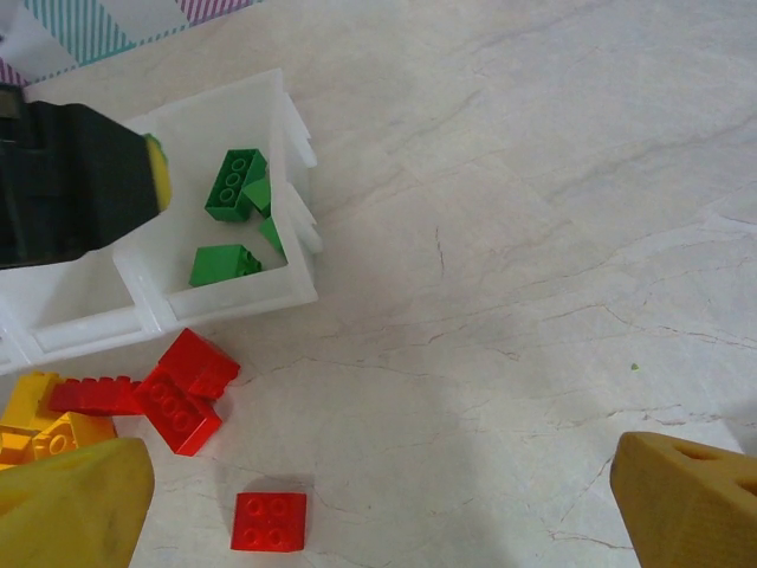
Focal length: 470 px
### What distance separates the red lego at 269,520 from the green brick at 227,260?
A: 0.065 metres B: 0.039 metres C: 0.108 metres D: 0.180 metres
D: 0.180 metres

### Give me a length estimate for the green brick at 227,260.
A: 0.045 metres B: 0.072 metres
A: 0.045 metres

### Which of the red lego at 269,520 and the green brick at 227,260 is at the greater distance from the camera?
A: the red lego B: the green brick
B: the green brick

